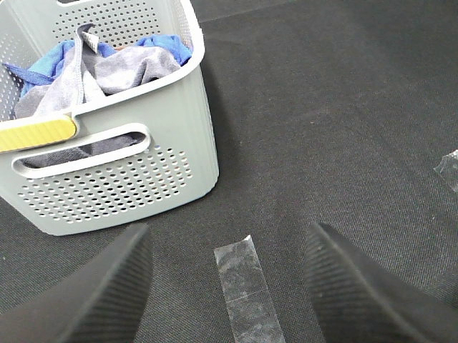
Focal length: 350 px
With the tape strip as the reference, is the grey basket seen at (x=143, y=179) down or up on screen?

up

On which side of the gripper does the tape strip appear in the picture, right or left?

right

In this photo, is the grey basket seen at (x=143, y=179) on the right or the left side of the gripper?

left

